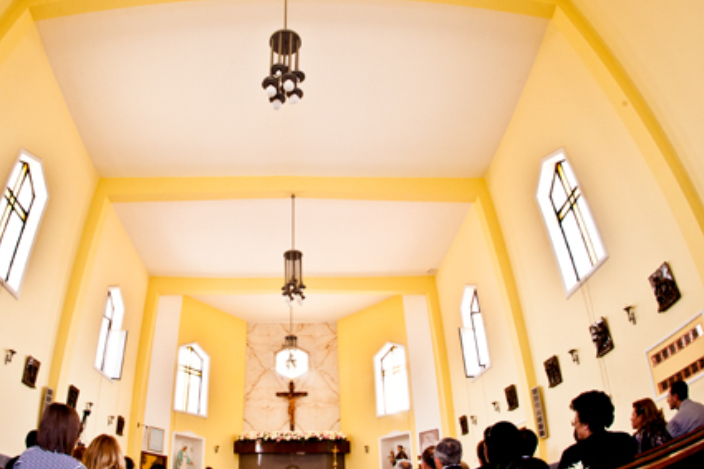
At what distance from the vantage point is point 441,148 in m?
9.42

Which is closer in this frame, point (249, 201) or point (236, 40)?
point (236, 40)

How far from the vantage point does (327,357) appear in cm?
1744

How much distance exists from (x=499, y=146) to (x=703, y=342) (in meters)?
4.71

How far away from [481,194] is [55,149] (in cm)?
639

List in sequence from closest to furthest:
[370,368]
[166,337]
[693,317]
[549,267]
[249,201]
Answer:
[693,317] < [549,267] < [249,201] < [166,337] < [370,368]

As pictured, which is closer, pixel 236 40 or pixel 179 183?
pixel 236 40

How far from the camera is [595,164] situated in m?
6.79

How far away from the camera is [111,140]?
8.65 m

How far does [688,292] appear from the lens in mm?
5510

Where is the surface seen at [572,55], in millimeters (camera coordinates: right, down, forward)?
(2358, -1935, 6855)

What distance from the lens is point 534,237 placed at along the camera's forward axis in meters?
8.65

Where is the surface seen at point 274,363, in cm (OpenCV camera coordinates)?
(-221, 362, 1716)

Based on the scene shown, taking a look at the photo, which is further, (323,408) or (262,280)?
(323,408)

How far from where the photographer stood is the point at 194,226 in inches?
445

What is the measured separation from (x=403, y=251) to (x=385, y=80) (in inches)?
213

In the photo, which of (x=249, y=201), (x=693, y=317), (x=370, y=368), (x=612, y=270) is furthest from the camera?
(x=370, y=368)

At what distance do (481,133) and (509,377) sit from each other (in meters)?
3.72

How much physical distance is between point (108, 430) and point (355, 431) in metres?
7.20

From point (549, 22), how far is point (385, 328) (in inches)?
389

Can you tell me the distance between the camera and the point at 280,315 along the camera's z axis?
55.8ft

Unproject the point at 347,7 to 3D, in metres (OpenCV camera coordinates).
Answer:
(-0.06, -2.50, 6.75)

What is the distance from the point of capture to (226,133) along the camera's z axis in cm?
866
